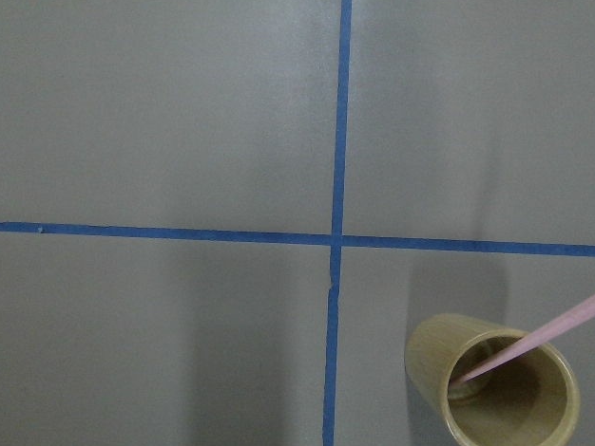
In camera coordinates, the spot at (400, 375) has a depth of forty centimetres.
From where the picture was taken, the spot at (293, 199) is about forty-two centimetres away.
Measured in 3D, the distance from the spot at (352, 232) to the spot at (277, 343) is twelve centimetres.
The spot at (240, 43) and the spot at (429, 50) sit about eighteen centimetres from each other.
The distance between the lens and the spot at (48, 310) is forty-two centimetres.
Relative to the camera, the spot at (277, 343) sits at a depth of forty-one centimetres.
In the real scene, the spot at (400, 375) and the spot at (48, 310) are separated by thirty-four centimetres, point to point.
